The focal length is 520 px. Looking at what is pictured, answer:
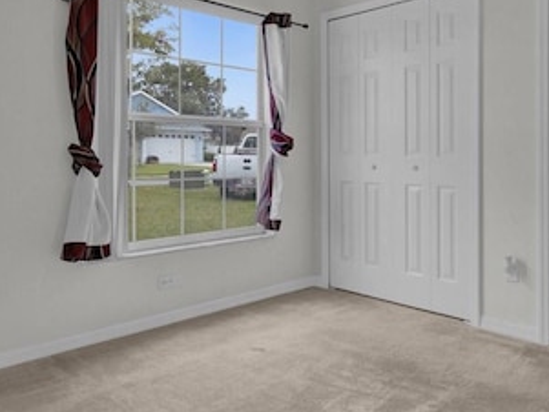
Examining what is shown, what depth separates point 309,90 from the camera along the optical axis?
14.3ft

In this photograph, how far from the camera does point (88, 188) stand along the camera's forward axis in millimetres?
3193

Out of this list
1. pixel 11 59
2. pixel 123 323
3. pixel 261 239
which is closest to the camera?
pixel 11 59

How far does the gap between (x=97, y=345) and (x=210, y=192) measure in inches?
48.6

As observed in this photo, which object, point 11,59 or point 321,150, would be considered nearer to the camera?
point 11,59

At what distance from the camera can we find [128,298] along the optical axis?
11.6 ft

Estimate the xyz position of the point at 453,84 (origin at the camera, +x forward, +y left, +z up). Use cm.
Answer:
(339, -122, 83)

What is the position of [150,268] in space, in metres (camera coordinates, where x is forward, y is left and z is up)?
(3.60, 0.78, -0.39)

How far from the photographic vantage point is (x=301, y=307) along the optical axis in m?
3.97

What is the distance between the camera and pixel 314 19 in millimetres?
4332

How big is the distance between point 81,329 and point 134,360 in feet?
1.47

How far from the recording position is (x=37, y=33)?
3038 millimetres

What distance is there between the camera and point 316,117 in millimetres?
4392

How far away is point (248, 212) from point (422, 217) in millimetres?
1351

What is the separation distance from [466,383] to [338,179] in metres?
2.08

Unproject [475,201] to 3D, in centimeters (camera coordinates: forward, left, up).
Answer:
(331, -132, 3)

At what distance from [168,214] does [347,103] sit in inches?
64.1

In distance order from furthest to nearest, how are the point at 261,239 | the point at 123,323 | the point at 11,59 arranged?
the point at 261,239, the point at 123,323, the point at 11,59

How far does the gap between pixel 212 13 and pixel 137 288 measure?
1.96 metres

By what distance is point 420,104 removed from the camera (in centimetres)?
363

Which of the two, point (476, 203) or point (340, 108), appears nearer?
point (476, 203)

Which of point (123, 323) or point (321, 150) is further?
point (321, 150)

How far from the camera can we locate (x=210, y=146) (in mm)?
3900
